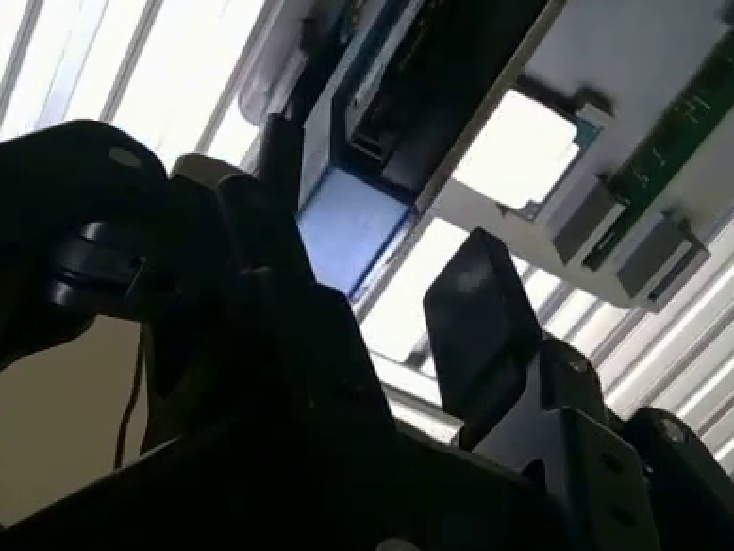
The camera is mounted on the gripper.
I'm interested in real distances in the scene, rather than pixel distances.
the spot at (431, 227)–the spot at (482, 216) distance - 2.5 centimeters.
distance between the spot at (312, 216) and the spot at (599, 157) - 19.1 centimeters.
nearest to cam (the spot at (482, 216)|the spot at (312, 216)) - The spot at (312, 216).
viewer distance to the spot at (251, 42) - 28.5 centimeters.
the spot at (427, 465) camera range - 8.5 centimeters.
the spot at (431, 227) distance from viewpoint - 33.0 centimeters.
